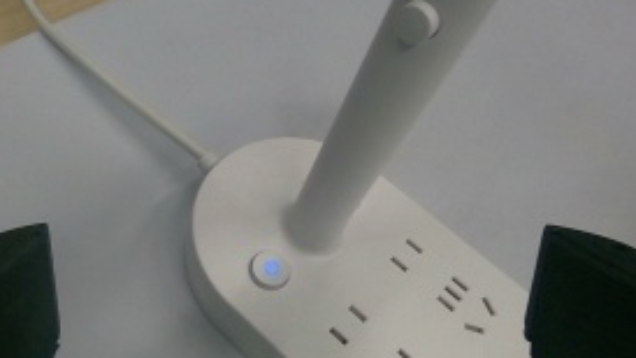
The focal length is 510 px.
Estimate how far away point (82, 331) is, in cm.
20.3
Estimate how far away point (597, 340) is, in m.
0.076
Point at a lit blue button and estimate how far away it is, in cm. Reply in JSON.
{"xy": [270, 270], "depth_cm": 19.5}
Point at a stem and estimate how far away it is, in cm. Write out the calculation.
Pixel: (365, 105)
Edge pixels: (367, 52), (432, 96)
Size in the image = sqrt((432 - 367)**2 + (96 - 52)**2) = 78 px
Physical size ~ 2.1 cm
Distance = focal length * physical size / size in the image = 510 * 2.1 / 78 = 13.7 cm
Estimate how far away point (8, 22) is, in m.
0.311
